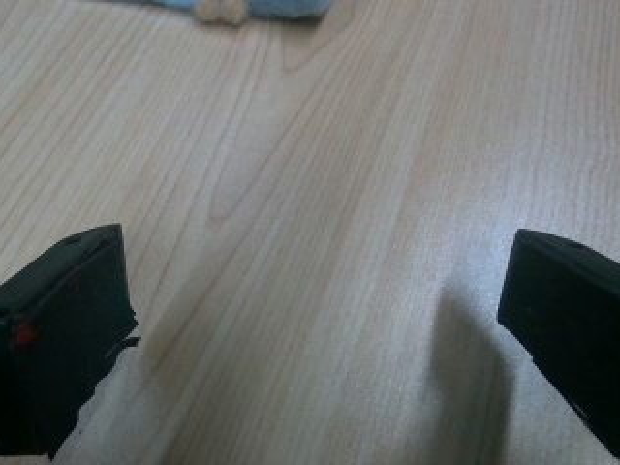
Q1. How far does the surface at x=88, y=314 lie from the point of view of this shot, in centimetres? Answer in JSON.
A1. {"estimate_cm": 7.3}

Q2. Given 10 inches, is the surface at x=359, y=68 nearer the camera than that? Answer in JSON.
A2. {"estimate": true}

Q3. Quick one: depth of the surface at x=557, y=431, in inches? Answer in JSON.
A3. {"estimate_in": 3.9}

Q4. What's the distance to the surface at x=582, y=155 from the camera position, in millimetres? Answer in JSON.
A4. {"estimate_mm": 131}

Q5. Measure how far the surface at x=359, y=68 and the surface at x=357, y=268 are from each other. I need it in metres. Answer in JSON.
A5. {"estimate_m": 0.070}

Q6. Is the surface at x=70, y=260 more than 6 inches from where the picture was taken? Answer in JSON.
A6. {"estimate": false}

